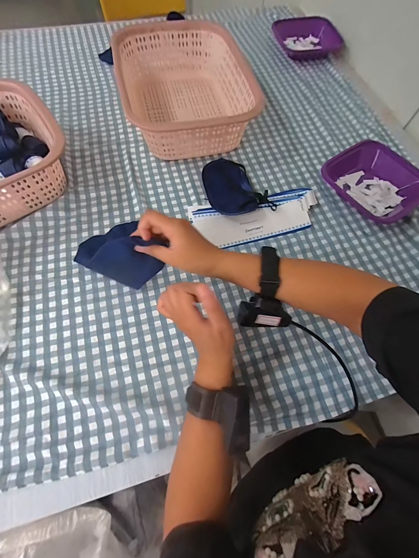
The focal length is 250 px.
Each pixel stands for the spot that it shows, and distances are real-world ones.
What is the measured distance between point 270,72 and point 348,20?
0.434 m

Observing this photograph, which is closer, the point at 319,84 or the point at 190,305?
the point at 190,305

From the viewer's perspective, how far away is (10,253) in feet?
1.488

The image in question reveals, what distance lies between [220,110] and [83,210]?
415 millimetres

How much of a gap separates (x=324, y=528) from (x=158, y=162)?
0.641 metres

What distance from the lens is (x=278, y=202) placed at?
0.509 meters

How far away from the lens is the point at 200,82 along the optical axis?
2.221 feet

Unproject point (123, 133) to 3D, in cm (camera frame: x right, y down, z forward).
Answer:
(-20.0, -33.9, 59.0)

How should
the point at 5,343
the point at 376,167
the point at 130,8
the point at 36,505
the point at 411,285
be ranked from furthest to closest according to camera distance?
1. the point at 130,8
2. the point at 376,167
3. the point at 411,285
4. the point at 5,343
5. the point at 36,505

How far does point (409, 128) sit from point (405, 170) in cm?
22.5

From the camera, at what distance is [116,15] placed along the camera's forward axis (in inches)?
44.18

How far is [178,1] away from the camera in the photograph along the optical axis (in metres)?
1.126

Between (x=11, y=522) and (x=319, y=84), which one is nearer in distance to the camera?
(x=11, y=522)

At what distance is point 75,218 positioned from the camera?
0.490 metres

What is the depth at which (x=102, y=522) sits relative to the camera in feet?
1.068

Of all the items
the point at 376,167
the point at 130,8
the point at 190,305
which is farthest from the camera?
the point at 130,8

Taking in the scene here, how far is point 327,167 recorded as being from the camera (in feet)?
1.697

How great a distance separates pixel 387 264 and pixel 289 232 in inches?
7.48

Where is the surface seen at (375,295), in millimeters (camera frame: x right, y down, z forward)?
(196, 19, 297)

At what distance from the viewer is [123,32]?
0.570 m

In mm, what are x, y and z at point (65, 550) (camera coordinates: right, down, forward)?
(-196, 369, 344)

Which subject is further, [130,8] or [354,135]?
[130,8]

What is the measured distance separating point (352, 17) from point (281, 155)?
2.274ft
